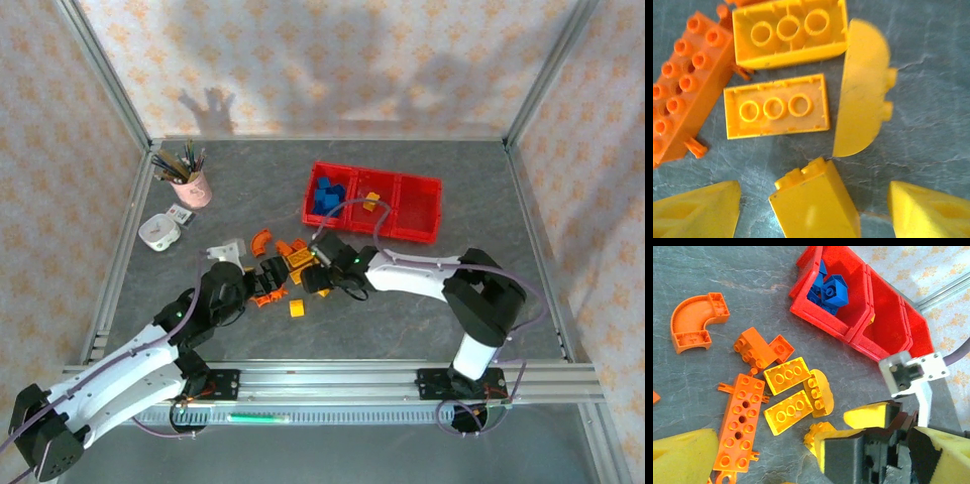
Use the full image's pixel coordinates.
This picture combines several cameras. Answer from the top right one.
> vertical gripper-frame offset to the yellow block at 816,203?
0.1 inches down
